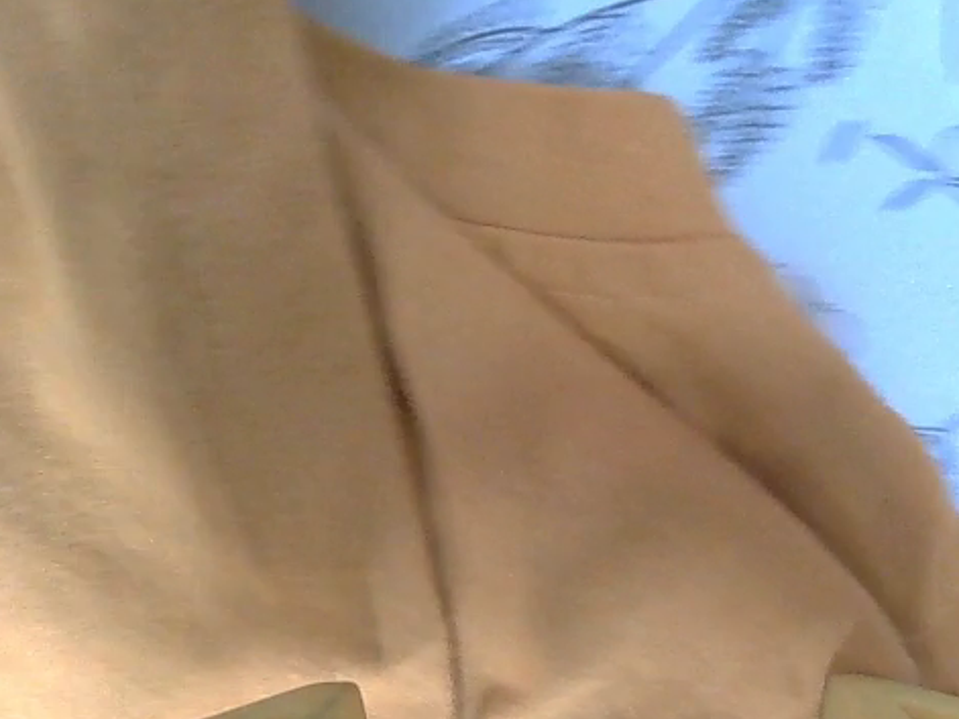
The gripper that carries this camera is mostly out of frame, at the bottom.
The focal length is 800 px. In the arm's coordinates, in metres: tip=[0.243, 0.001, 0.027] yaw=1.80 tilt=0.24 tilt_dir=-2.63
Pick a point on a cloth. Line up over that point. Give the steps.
Cloth: pixel (237, 436)
Going straight down, the gripper lands at: (601, 660)
Gap right in the picture ~ -0.047 m
Gap up in the picture ~ 0.031 m
Picture right, in the arm's axes = (cos(yaw), sin(yaw)) = (cos(1.80), sin(1.80)) = (-0.227, 0.974)
Picture up, in the arm's axes = (-sin(yaw), cos(yaw)) = (-0.974, -0.227)
Move = gap right * picture right + gap up * picture up = -0.047 * (-0.227, 0.974) + 0.031 * (-0.974, -0.227) = (-0.020, -0.053) m
New position = tip + move = (0.243, 0.001) + (-0.020, -0.053) = (0.223, -0.052) m
Length of the move = sqrt((-0.020)**2 + (-0.053)**2) = 0.057 m
Lined up before moving (within 0.02 m)? 0.057 >= 0.02, so no
